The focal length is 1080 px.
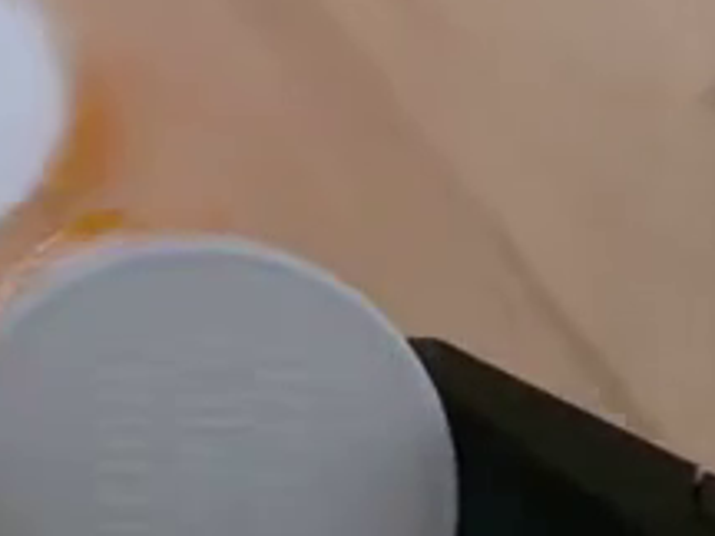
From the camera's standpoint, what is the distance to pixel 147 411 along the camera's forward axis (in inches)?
3.49

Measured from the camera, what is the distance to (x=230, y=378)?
0.090 metres

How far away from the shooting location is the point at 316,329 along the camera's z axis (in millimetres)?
92

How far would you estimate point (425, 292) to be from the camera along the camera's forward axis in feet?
0.754

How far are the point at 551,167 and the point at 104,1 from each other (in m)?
0.098

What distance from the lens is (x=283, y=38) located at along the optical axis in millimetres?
225

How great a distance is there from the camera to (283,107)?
0.225m

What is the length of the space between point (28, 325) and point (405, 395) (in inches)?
1.26

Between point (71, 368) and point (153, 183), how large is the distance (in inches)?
5.53

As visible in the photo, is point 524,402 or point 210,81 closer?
point 524,402

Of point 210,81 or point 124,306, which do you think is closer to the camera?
point 124,306

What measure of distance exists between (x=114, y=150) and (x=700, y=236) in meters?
0.118

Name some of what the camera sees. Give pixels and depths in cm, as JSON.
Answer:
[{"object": "white cap", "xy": [190, 461], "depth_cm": 9.0}]

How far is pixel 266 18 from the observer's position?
0.736ft

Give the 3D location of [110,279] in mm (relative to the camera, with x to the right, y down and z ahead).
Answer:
(-20, 1, 88)

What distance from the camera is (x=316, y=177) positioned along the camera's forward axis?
0.227 m

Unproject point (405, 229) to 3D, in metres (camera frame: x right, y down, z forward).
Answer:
(0.009, -0.008, 0.229)

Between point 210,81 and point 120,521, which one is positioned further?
point 210,81
